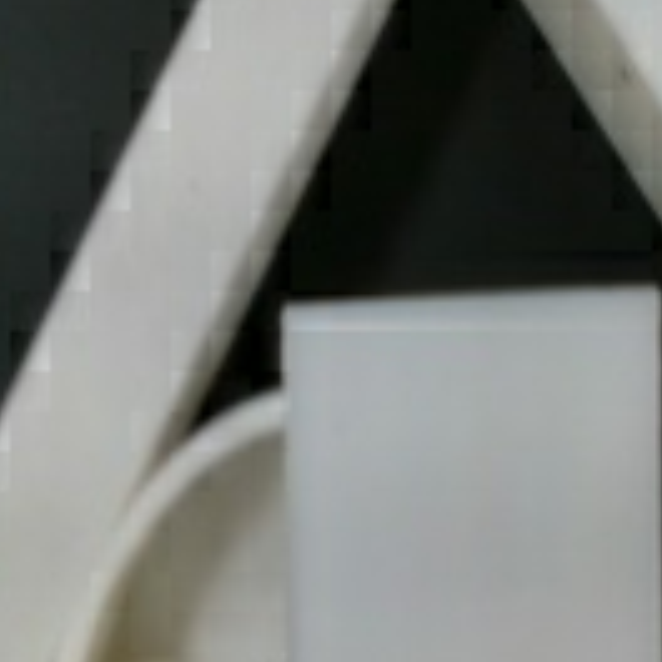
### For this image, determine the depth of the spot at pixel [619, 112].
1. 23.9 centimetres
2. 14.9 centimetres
2.

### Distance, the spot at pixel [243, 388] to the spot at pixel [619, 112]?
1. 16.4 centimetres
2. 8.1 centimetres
2.

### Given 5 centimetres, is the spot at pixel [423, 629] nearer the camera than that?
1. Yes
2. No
2.

